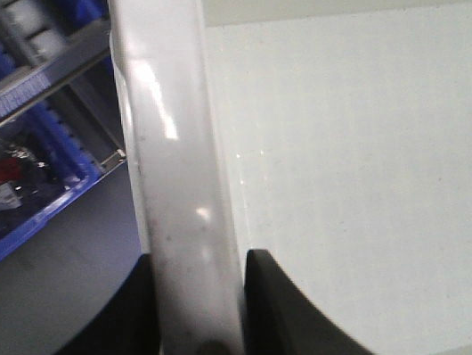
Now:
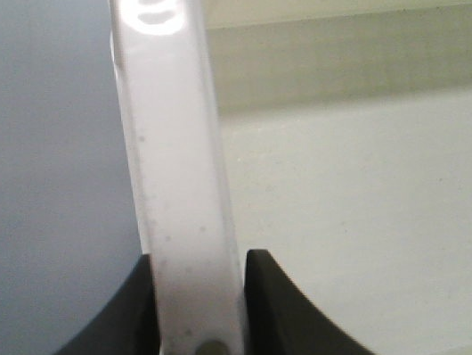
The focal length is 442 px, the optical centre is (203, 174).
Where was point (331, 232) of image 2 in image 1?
[331, 233]
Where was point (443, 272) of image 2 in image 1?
[443, 273]
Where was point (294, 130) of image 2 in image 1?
[293, 131]
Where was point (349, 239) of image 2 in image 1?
[349, 240]
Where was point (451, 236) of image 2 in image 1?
[451, 237]
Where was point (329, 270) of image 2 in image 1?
[329, 271]
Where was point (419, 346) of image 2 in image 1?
[418, 347]
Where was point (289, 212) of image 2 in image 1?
[289, 213]
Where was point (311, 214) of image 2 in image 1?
[310, 215]
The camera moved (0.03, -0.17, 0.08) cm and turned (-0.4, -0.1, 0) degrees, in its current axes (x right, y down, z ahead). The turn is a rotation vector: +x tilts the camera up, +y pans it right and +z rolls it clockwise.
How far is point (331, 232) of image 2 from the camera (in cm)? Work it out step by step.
Match in image 1: (331, 233)
Lens distortion: small
With the camera's turn undone = (331, 233) rotated by (0.4, 0.1, 0) degrees = (332, 230)
Parallax in y = 230 - 232 = -2 px, too small to triangulate
Depth by eye ~ 30.8 cm
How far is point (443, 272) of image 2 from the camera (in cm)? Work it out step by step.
Match in image 1: (443, 273)
Lens distortion: small
With the camera's turn undone = (443, 273) rotated by (0.4, 0.1, 0) degrees = (444, 270)
Parallax in y = 270 - 272 = -2 px, too small to triangulate
Depth by eye ~ 32.0 cm
